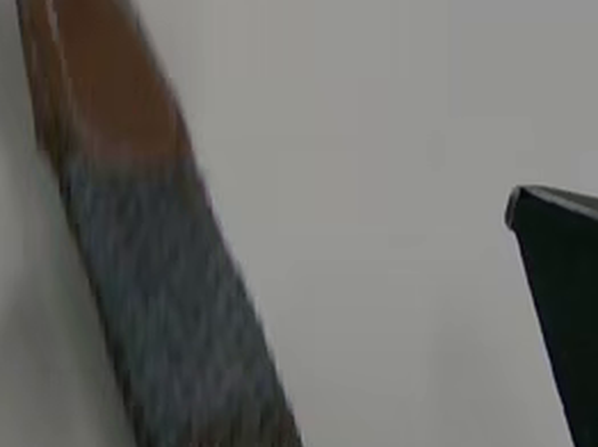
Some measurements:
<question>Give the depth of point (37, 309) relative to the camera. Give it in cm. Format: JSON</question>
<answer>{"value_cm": 13.5}</answer>
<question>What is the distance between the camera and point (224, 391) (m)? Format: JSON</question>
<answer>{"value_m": 0.134}</answer>
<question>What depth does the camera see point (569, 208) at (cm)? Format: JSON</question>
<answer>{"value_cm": 9.5}</answer>
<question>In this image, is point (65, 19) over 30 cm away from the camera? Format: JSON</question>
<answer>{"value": false}</answer>
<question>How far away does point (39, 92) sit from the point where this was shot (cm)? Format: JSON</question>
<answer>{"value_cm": 14.1}</answer>
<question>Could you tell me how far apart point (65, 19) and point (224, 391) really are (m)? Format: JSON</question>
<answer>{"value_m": 0.065}</answer>
